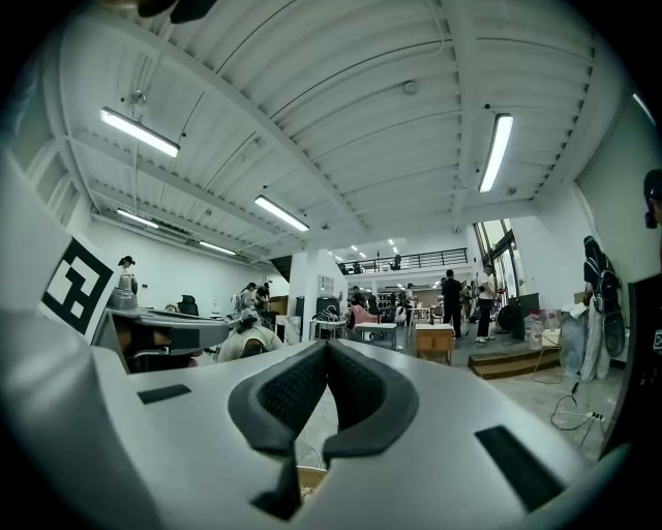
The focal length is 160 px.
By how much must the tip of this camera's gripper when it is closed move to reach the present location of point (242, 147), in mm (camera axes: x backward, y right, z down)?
(-1417, -1059, -1440)

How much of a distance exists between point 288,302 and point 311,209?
8.892 feet

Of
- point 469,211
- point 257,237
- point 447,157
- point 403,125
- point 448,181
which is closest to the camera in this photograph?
point 403,125

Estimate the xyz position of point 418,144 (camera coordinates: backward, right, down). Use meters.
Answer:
(-1.422, 1.039, -1.351)

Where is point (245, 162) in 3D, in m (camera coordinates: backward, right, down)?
(-1.746, -1.124, -1.321)

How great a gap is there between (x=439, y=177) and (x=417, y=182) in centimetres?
33.5

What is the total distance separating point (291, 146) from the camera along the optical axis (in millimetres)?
1496

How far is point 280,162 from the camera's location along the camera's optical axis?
179.6 cm

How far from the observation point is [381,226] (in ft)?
11.003

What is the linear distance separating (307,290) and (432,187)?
3436 millimetres

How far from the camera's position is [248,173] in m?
1.946

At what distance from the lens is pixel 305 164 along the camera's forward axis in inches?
67.18

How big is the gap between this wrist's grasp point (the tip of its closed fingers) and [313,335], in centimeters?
383.5

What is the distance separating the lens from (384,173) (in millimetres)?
1940

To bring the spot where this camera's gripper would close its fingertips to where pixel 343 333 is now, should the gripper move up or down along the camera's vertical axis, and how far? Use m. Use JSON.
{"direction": "down", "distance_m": 1.557}

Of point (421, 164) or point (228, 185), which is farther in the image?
point (228, 185)

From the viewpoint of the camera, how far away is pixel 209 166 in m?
1.708

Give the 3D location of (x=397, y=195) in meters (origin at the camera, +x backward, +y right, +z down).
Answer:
(-2.354, 1.135, -1.079)

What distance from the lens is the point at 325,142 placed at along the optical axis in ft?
5.050

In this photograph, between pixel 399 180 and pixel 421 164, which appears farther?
pixel 399 180

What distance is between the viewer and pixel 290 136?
145.2 cm

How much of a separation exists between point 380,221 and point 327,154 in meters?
1.902

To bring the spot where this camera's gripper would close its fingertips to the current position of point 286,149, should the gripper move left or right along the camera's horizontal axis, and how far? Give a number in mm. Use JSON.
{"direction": "left", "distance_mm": 461}

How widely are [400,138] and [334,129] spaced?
0.746m

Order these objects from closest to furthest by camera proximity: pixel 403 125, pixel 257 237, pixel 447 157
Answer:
pixel 403 125, pixel 447 157, pixel 257 237

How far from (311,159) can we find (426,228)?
2.590 m

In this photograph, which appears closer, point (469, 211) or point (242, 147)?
point (242, 147)
